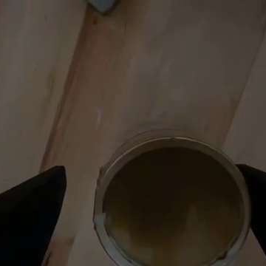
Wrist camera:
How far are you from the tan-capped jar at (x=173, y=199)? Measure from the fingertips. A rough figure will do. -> ~2 centimeters
